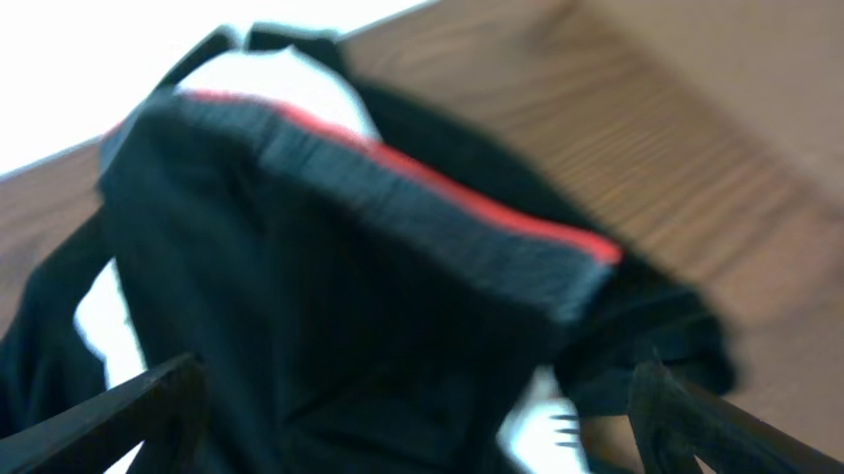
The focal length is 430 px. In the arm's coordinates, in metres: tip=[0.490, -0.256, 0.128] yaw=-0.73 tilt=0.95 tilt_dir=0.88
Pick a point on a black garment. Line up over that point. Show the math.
Black garment: at (261, 274)
Spot straight below the gripper: (430, 433)
Offset right in the image ≈ -0.085 m
Offset up in the image ≈ 0.072 m
Image right, in the arm's axes = (cos(yaw), sin(yaw)) = (cos(-0.73), sin(-0.73)) = (0.745, -0.667)
Image up, in the arm's axes = (-sin(yaw), cos(yaw)) = (0.667, 0.745)
Move = offset right × image right + offset up × image up = -0.085 × (0.745, -0.667) + 0.072 × (0.667, 0.745) = (-0.015, 0.110) m
Goal = tip + move = (0.490, -0.256) + (-0.015, 0.110) = (0.475, -0.146) m
Distance to move = √((-0.015)² + 0.110²) = 0.111 m
Lined up already (within 0.02 m)? 0.111 ≥ 0.02, so no
